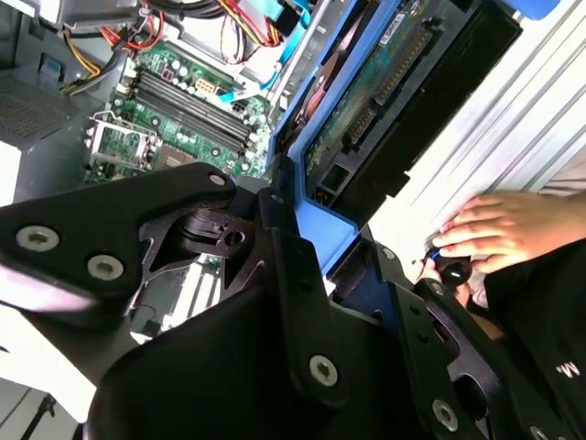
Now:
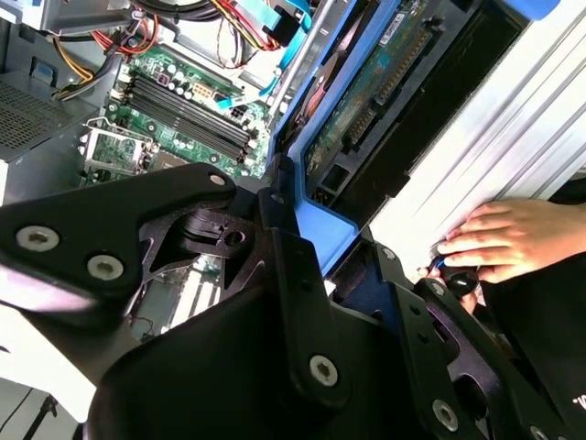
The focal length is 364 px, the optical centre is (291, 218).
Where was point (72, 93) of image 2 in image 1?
[80, 88]
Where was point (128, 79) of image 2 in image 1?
[134, 74]
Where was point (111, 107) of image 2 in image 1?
[116, 102]
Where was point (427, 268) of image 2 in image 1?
[422, 260]
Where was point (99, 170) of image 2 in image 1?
[104, 163]
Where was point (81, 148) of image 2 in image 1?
[88, 141]
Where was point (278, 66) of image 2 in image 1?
[279, 61]
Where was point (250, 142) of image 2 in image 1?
[251, 136]
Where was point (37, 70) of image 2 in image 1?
[46, 65]
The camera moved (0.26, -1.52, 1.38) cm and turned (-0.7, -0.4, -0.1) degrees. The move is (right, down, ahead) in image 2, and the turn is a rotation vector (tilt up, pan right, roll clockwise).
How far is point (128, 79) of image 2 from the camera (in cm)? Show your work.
Match in image 1: (134, 74)
Lens distortion: small
Corrected for the turn = (134, 74) rotated by (0.7, 0.4, 0.1) degrees = (136, 69)
Parallax in y = 69 - 79 = -10 px
Pixels from centre = 69 - 218 = -149 px
Depth = (focal length * move down - pixels from centre * move ahead) / parallax = (364 * (-1.52) - (-149) * 1.38) / (-10) = (-553.28 - (-205.62)) / (-10) = -347.66 / (-10) = 34.8 cm
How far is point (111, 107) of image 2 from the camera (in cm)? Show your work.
Match in image 1: (116, 102)
Lens distortion: small
Corrected for the turn = (116, 102) rotated by (0.7, 0.4, 0.1) degrees = (119, 97)
Parallax in y = 97 - 107 = -10 px
Pixels from centre = 97 - 218 = -121 px
Depth = (focal length * move down - pixels from centre * move ahead) / parallax = (364 * (-1.52) - (-121) * 1.38) / (-10) = (-553.28 - (-166.98)) / (-10) = -386.3 / (-10) = 38.6 cm
